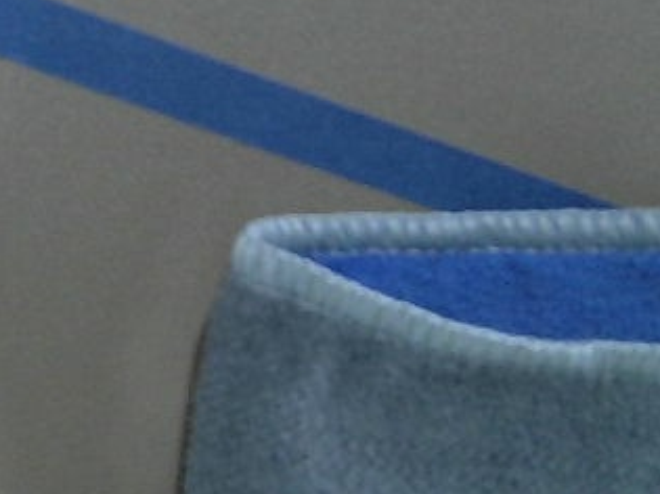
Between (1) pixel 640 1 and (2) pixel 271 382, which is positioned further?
(1) pixel 640 1

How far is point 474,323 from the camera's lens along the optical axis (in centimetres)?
14.8

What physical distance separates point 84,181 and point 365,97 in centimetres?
4.4

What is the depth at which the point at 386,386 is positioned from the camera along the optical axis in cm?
13.8

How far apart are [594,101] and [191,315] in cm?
7.2

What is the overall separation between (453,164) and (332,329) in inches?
1.40

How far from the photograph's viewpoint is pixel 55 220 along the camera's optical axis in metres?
0.14

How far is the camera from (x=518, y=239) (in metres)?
0.15

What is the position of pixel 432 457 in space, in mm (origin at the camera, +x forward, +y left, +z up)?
(139, -15, -30)

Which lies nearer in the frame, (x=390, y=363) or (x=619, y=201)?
(x=390, y=363)

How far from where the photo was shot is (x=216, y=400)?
13.9cm

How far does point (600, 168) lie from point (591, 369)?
36mm

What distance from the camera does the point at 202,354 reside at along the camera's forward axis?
0.481ft

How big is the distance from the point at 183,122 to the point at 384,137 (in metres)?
0.03

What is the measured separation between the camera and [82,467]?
14.5 centimetres

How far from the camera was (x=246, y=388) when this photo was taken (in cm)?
13.8

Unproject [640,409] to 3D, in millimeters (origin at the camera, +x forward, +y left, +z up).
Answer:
(143, -44, -23)

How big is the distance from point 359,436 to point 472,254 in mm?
33

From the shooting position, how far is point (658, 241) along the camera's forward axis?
149mm

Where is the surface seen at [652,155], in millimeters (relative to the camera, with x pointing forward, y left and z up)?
(164, -52, 15)

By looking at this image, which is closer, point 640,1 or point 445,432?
point 445,432
